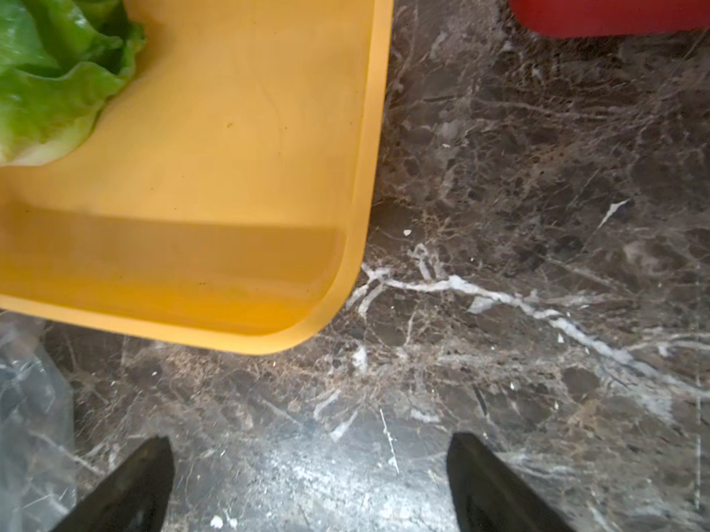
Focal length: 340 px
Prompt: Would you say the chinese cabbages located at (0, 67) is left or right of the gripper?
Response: Easy: left.

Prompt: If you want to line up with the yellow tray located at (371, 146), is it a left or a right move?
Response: Pretty sure it's right.

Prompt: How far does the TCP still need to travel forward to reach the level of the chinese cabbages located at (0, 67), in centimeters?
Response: About 15.0 centimeters along the axis.

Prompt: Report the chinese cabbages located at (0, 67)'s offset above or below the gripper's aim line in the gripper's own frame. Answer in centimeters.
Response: The gripper should go 9.5 centimeters up.

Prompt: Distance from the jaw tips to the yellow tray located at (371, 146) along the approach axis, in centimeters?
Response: I'd say 8.0 centimeters.

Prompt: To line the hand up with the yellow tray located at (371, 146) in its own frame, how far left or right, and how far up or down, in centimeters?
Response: Move the gripper 2.4 centimeters right and 6.6 centimeters up.

